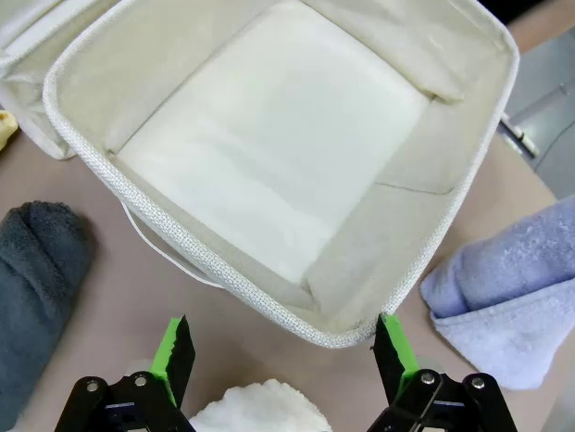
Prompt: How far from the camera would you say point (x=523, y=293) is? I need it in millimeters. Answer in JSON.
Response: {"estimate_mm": 179}

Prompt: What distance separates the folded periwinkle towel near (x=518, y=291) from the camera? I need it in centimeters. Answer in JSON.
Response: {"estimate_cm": 18.2}

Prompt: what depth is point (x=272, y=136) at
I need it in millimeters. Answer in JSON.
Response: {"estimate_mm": 282}

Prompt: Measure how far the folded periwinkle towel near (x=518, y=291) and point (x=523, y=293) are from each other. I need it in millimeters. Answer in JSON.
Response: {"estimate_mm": 4}

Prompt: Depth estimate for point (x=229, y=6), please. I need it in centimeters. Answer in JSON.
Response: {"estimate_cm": 24.7}

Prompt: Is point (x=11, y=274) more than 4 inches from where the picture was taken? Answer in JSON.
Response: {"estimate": true}

